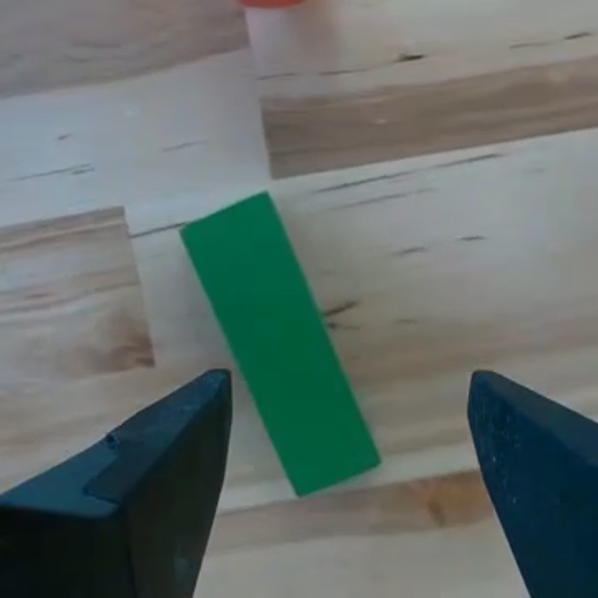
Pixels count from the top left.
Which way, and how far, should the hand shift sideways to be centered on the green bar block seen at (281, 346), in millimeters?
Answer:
Roughly 18 mm left.
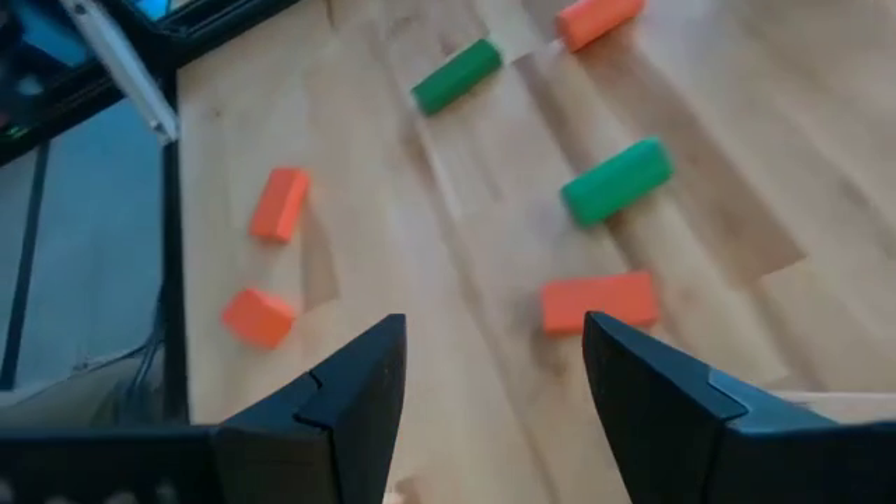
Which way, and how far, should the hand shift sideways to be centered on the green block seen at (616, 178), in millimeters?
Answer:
Roughly 86 mm right.
